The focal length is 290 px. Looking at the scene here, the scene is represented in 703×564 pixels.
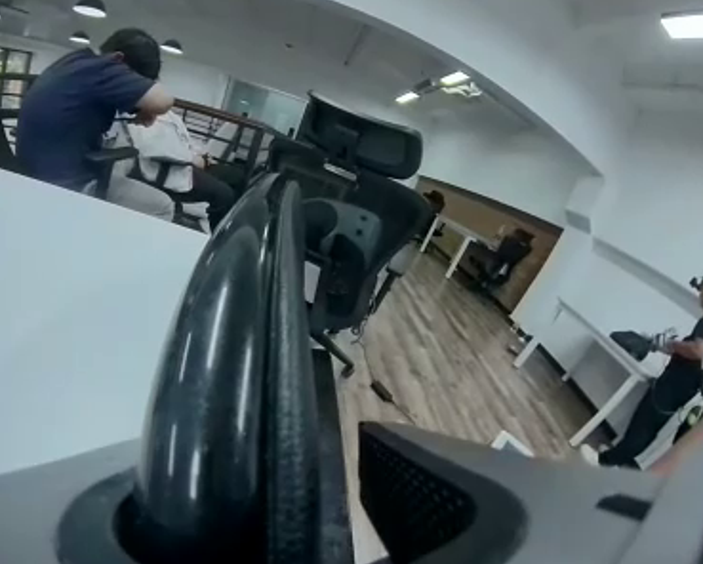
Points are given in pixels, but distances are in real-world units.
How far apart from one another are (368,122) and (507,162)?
5032 millimetres

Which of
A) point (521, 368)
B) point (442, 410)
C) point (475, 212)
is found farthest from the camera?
point (475, 212)

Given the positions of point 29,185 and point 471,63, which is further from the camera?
point 471,63

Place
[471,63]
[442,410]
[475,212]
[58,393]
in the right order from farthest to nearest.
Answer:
[475,212]
[471,63]
[442,410]
[58,393]

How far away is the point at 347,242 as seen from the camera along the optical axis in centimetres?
95.2

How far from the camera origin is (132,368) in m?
0.189

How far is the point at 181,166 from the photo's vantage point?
1.469 meters

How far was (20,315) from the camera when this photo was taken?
0.151 metres

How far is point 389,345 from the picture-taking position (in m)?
1.987

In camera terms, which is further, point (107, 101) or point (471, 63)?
point (471, 63)

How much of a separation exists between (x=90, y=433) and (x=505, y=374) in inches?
112.59

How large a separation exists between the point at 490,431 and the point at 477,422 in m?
0.103

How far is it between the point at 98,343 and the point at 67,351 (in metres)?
0.028

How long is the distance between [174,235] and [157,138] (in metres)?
1.512

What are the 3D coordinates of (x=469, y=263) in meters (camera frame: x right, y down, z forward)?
(1.915, -0.289, 4.663)

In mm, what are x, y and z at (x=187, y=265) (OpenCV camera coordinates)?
(-222, -23, 351)

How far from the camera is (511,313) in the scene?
13.116 ft

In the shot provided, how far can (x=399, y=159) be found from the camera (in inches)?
28.34

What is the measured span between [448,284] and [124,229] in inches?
164.26

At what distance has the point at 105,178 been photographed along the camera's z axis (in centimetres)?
79.0

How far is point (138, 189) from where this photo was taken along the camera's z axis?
104.8cm

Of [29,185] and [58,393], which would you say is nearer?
[58,393]

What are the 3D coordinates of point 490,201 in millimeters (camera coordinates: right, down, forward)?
(2417, -1367, 4819)
